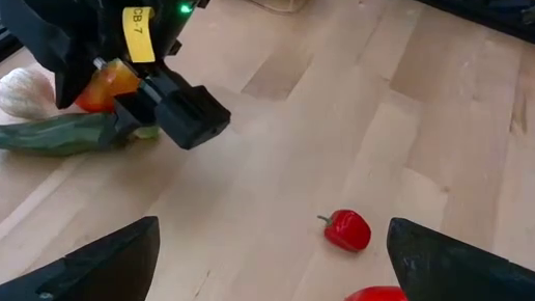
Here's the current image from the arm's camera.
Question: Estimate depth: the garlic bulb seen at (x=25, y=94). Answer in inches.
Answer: 11.7 inches.

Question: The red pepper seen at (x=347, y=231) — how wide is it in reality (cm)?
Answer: 3.4 centimetres

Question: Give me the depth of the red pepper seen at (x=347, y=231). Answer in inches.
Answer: It's roughly 10.7 inches from the lens.

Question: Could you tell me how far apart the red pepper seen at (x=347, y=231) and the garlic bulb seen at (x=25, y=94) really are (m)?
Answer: My estimate is 0.304 metres.

